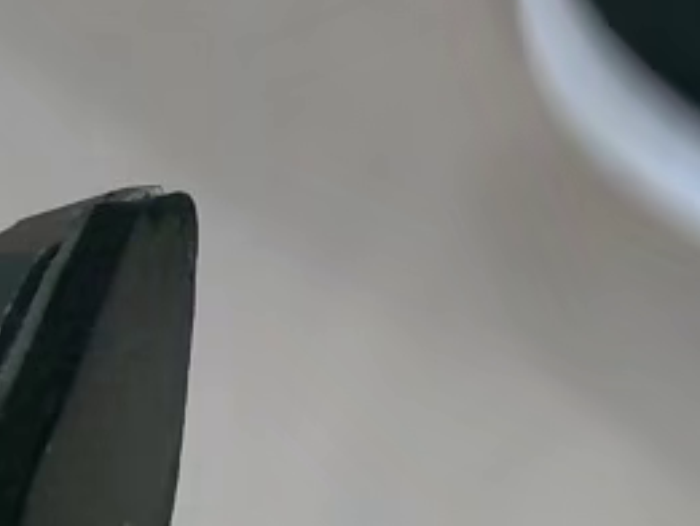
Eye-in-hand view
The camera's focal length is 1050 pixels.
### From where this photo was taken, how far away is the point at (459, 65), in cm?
The point at (459, 65) sits about 13.1cm away.

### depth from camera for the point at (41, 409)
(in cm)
Its depth is about 6.5cm.

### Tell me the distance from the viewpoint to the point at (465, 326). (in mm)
That's 123mm.

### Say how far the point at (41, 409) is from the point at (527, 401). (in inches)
I'd say 2.5in.

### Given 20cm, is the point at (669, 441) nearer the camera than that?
Yes.

